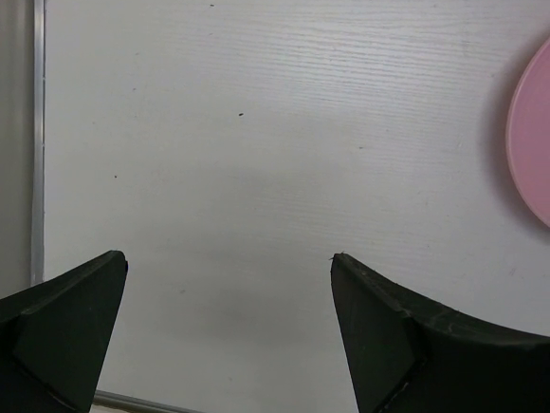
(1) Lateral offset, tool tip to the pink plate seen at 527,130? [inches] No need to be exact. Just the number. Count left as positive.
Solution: -9
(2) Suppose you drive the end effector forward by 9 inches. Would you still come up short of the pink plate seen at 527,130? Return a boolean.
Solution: false
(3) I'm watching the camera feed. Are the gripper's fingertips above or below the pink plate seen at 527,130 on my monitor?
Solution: below
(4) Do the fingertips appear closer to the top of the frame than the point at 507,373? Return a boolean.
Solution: true
